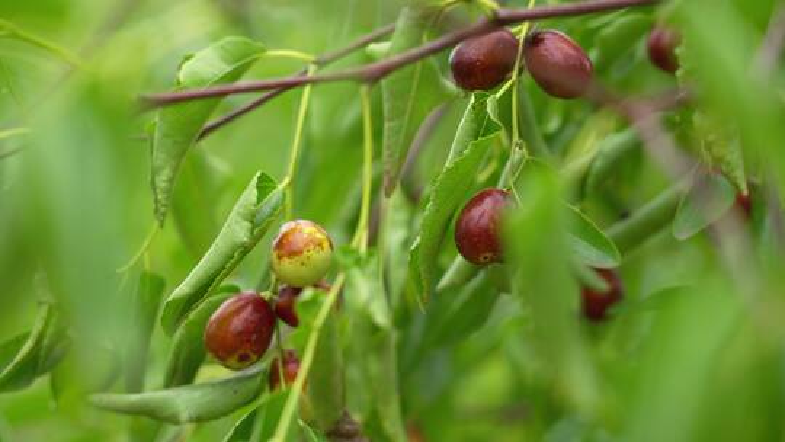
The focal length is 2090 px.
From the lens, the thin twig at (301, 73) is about 63 cm away.
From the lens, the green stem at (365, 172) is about 61 cm away.
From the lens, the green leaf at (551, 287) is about 41 cm away.
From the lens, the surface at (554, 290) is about 41 cm away.
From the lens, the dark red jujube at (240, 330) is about 57 cm away.
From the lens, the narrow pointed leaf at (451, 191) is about 54 cm away.
